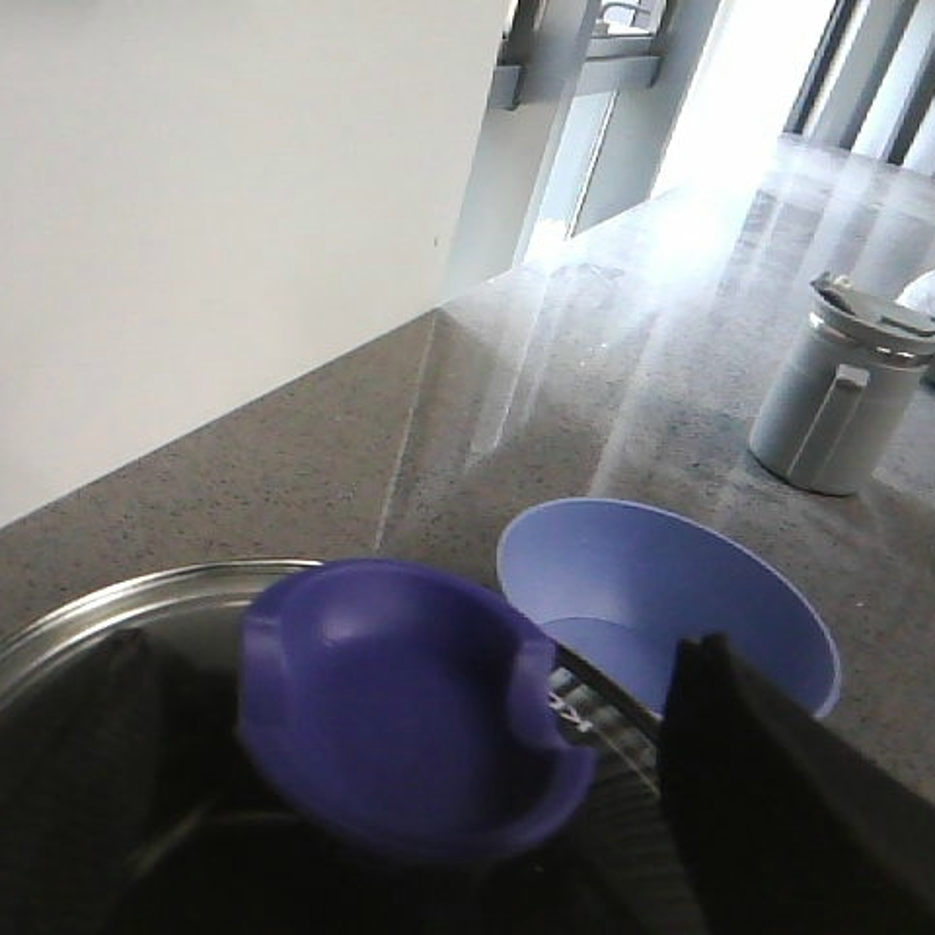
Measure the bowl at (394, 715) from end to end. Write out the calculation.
Actual span ≈ 5.1 cm
Edges: (240, 710), (550, 710)
Span in the image = 550 − 240 = 310 px
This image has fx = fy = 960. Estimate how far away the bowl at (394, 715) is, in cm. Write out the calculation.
Distance = focal length × actual span ÷ span in the image = 960 × 5.1 ÷ 310 = 15.8 cm
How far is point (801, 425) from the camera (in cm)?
67.5
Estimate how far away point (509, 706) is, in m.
0.164
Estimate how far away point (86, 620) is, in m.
0.213
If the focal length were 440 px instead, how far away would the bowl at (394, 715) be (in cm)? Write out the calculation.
Distance = focal length × actual span ÷ span in the image = 440 × 5.1 ÷ 310 = 7.2 cm
